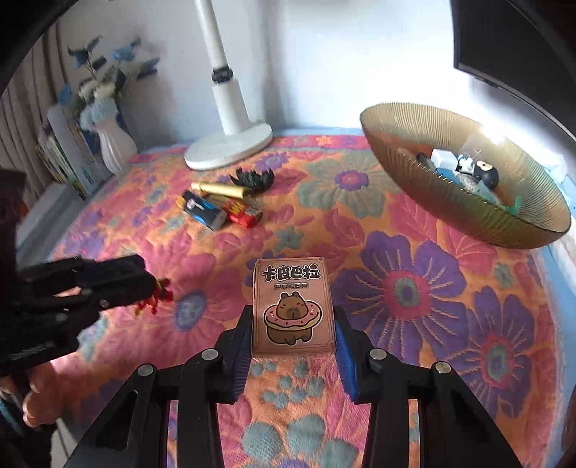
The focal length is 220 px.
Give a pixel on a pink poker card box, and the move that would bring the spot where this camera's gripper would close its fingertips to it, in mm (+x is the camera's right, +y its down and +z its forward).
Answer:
[292,306], offset (0, -11, -22)

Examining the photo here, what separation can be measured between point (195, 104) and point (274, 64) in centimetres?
20.5

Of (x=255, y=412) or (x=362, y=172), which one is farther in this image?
(x=362, y=172)

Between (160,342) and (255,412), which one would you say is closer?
(255,412)

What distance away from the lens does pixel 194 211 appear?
21.8cm

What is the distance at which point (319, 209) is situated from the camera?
0.21 m

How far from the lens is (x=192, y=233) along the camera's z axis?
0.21 m

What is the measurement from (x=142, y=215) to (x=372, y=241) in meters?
0.29

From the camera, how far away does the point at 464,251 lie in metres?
0.15

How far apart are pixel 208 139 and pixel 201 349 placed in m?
0.36

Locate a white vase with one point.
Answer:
(112, 144)

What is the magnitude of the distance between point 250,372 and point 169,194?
267 mm

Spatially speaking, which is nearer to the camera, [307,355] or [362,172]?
[307,355]

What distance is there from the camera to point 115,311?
0.16m

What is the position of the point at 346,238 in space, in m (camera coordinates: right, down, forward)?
(0.046, -0.014, 0.180)

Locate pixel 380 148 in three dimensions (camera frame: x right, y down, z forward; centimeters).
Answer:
(7.2, -8.5, 15.2)

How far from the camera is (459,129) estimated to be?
0.22 meters

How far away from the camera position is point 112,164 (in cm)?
37.5

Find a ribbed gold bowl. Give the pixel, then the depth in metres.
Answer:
[464, 212], 0.114 metres

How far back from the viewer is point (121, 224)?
25.3 centimetres
